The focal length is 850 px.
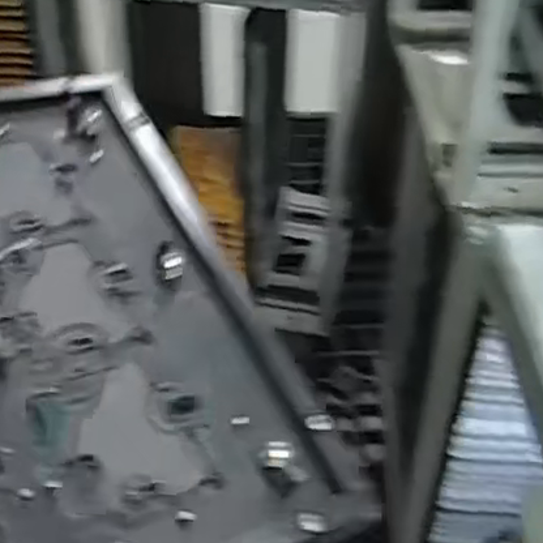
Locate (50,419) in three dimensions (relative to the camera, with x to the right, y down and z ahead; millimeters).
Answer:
(-86, 57, 325)

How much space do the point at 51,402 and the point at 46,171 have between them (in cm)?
13.1

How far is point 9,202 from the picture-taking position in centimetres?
39.0

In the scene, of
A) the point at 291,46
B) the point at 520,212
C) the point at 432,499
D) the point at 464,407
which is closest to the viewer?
the point at 520,212

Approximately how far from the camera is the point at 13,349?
1.115ft

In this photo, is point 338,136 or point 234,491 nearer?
point 234,491

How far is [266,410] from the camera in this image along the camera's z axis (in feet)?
1.142

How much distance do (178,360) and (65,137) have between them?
5.59 inches

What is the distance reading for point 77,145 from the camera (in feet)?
1.403

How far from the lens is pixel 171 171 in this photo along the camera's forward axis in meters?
0.417

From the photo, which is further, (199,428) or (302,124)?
(302,124)

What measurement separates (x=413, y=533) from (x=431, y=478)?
0.120 meters

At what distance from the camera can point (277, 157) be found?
1.334 m

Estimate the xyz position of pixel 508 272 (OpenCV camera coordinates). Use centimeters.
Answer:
(16.5, 0.0, 59.9)

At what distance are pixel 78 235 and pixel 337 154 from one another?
29.96 inches

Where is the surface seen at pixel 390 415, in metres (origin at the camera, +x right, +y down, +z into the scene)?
(0.166, 0.201, 1.193)

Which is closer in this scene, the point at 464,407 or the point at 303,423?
the point at 303,423

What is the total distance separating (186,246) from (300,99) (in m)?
1.045

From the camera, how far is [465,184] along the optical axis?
26.94 inches

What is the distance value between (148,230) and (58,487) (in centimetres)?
13.4

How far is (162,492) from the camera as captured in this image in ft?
1.047

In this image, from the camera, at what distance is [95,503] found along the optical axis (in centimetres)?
30.9

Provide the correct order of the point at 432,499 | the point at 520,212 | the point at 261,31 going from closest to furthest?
the point at 520,212
the point at 432,499
the point at 261,31
